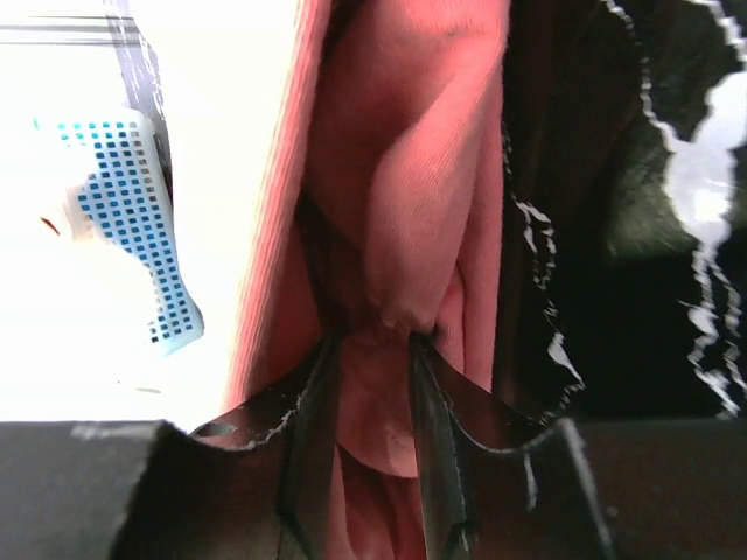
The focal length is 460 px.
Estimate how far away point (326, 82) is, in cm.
11.5
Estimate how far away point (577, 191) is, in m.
0.10
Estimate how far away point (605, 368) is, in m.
0.10
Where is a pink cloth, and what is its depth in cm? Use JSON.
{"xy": [400, 151], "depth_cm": 10.8}
